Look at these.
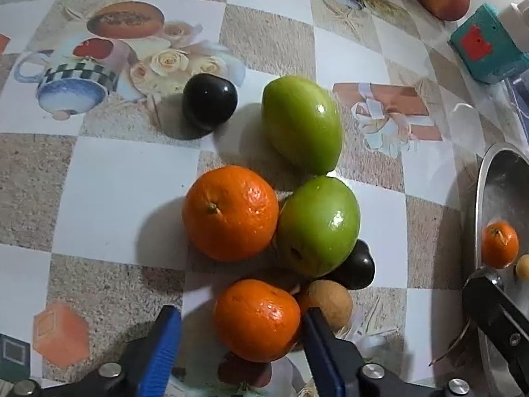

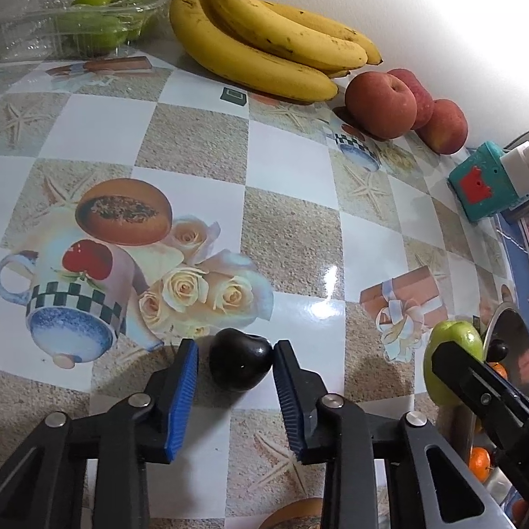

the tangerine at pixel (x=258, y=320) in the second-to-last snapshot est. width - 4 centimeters
